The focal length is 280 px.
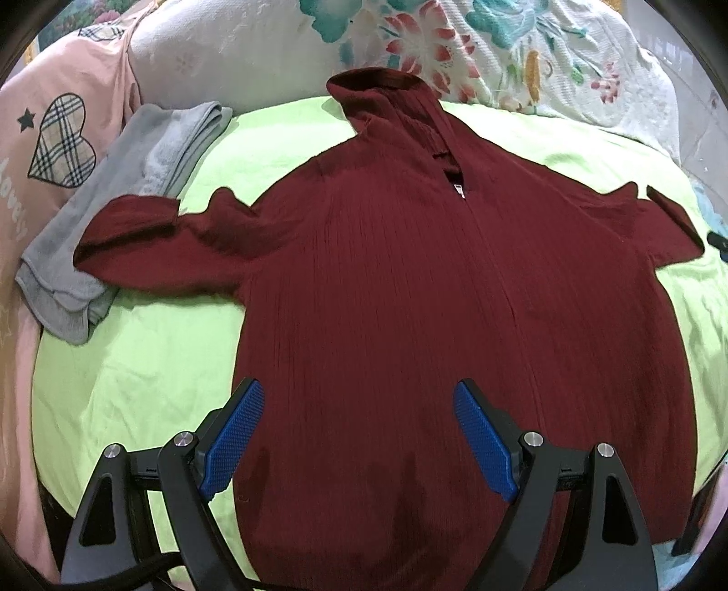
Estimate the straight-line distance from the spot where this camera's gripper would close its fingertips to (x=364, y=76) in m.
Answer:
0.524

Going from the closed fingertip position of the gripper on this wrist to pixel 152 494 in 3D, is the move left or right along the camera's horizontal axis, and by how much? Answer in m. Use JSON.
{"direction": "left", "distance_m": 0.197}

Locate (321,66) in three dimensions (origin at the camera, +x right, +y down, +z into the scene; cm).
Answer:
(-7.0, -44.0, 37.0)

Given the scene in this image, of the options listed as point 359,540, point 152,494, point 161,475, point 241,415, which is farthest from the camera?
point 152,494

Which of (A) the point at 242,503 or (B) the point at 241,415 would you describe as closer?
(B) the point at 241,415

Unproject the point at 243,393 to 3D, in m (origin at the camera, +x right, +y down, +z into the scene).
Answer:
(-0.045, 0.033, 0.099)

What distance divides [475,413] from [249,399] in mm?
86

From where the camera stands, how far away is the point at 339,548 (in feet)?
0.462

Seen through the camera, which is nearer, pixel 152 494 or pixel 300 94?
pixel 152 494

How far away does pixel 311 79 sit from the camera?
0.391 m

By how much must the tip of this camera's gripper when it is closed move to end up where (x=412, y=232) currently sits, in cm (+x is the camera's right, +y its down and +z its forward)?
(5.3, -11.0, 13.9)

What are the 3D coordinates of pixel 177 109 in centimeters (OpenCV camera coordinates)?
(-39.8, -43.5, 40.5)

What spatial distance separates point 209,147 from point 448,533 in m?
0.649

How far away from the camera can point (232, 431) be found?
0.273ft

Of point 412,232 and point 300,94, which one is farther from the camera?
point 300,94

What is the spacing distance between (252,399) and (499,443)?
92 mm

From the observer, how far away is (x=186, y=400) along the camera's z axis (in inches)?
9.10

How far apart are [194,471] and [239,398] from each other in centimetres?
3.6

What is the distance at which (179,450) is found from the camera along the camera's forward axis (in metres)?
0.065

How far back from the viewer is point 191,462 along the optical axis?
0.214 feet

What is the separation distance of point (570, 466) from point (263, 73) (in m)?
0.633

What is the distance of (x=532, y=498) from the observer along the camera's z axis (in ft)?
0.159

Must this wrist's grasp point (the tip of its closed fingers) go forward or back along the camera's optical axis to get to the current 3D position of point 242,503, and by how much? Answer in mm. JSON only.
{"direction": "forward", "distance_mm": 30}

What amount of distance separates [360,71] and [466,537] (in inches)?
25.23

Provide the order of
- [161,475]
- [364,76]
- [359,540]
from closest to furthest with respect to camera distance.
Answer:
1. [161,475]
2. [359,540]
3. [364,76]

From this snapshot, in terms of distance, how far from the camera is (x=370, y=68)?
374mm

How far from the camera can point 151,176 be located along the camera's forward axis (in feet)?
1.255
